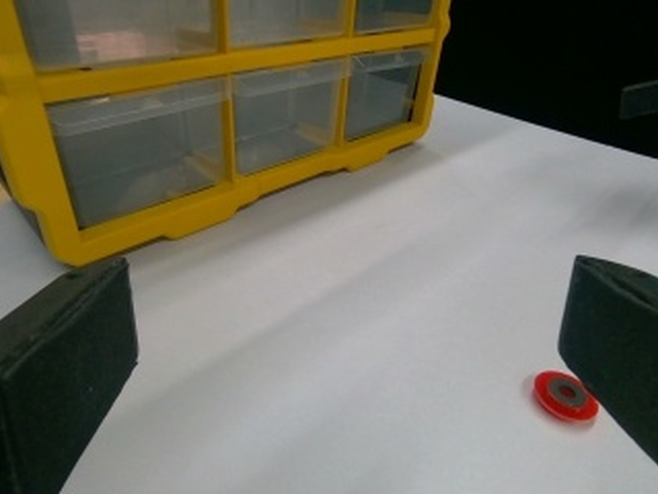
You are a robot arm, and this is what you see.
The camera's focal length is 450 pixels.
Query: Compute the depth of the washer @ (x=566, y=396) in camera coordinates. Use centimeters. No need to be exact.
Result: Approx. 23 centimeters.
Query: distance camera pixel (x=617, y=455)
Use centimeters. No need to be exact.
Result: Approx. 21 centimeters.
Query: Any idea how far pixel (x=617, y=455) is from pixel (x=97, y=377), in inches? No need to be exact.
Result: Approx. 9 inches.
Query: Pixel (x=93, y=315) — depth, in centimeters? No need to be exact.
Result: Approx. 7 centimeters.
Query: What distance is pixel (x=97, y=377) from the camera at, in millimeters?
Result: Approx. 72 millimeters.
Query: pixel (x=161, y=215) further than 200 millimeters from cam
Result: Yep.
